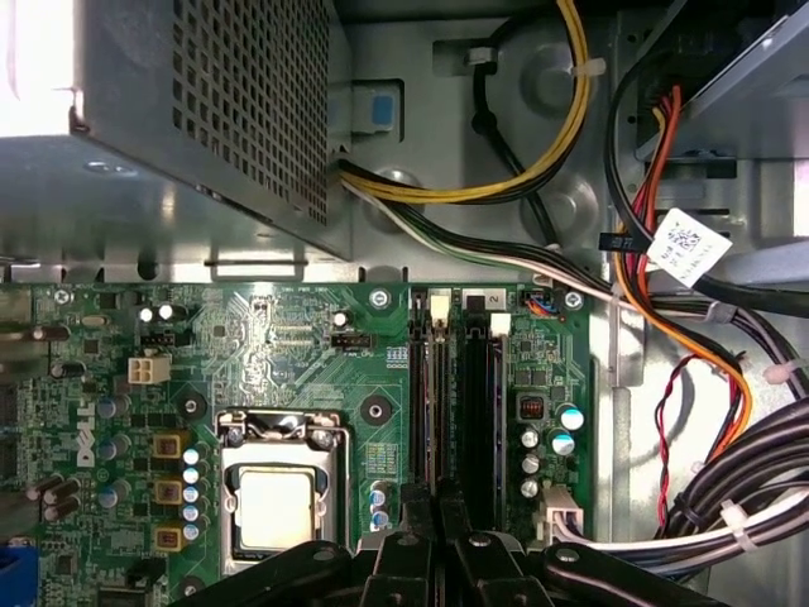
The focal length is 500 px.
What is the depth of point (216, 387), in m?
0.199
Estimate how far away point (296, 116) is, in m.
0.135
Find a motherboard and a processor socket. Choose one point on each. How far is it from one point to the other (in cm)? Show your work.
Motherboard: at (195, 430), depth: about 20.0 cm
Processor socket: at (285, 458), depth: about 19.1 cm
Offset in the image plane: about 3.9 cm
Depth offset = 20.0 - 19.1 = 0.9 cm
Straight-line distance = sqrt(offset in the image plane^2 + depth offset^2) = sqrt(3.9^2 + 0.9^2) = 4.0 cm
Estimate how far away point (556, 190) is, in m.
0.199
